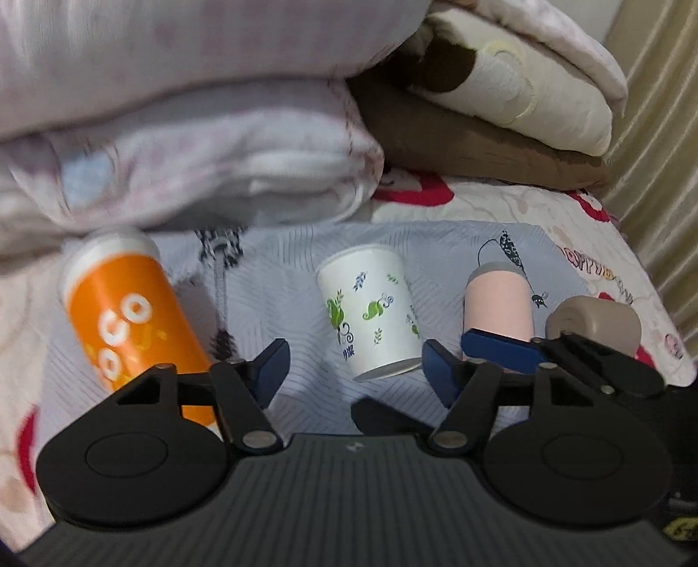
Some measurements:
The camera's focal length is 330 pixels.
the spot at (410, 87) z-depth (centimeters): 38
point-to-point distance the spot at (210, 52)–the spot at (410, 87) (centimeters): 29
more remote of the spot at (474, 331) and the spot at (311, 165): spot at (311, 165)
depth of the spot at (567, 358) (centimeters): 14
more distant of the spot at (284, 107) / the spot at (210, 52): spot at (284, 107)
